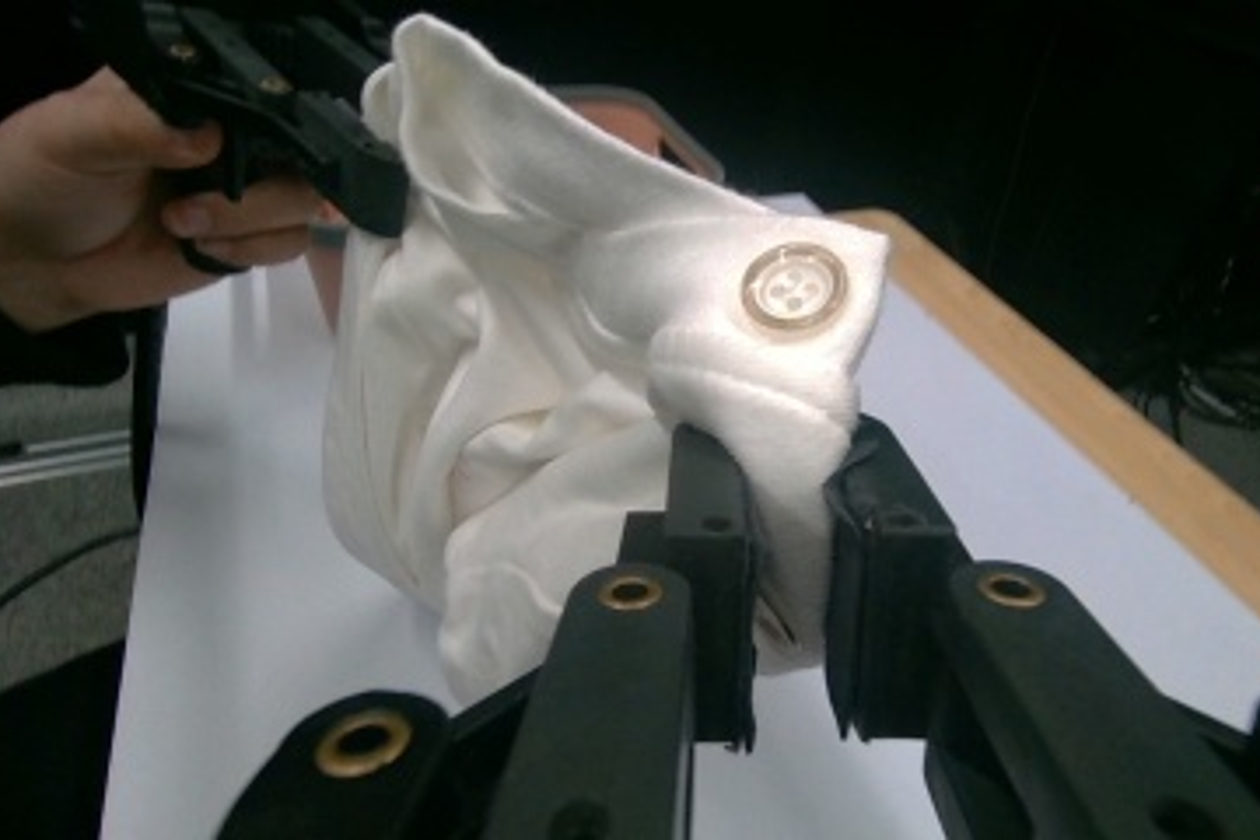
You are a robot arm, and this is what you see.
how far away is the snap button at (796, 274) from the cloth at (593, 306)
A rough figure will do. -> The distance is about 56 mm.
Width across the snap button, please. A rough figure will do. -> 13 mm or so.
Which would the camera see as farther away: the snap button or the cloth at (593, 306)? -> The cloth is further away.
